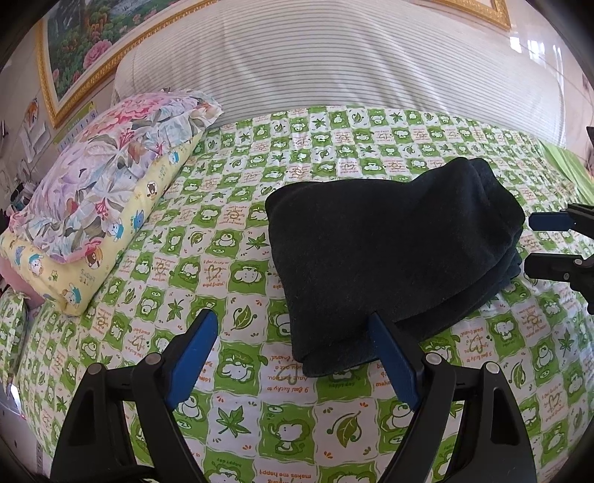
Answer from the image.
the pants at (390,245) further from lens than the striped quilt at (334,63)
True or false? False
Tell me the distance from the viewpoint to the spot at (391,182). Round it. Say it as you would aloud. Eighteen centimetres
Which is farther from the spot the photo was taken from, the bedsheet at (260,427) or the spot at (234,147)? The spot at (234,147)
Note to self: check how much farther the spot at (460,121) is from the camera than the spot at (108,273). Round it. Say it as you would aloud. Nine centimetres
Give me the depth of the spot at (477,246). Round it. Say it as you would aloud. Thirteen centimetres
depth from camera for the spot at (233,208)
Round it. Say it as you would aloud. Thirty centimetres
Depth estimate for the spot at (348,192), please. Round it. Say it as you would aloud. Eighteen centimetres
